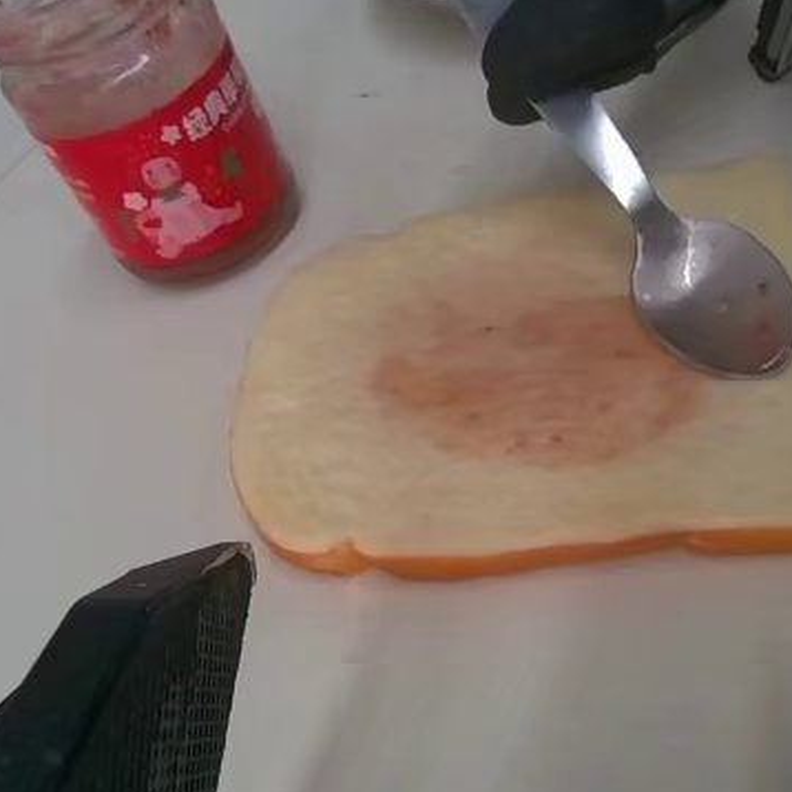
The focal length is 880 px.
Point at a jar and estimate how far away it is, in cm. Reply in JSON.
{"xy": [111, 45], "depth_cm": 19.9}
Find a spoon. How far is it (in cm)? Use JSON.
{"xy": [720, 304], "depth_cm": 17.9}
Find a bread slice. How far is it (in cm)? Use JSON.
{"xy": [461, 408], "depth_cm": 18.9}
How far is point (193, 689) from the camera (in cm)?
8.1
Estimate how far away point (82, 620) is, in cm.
7.5
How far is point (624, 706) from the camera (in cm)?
15.4
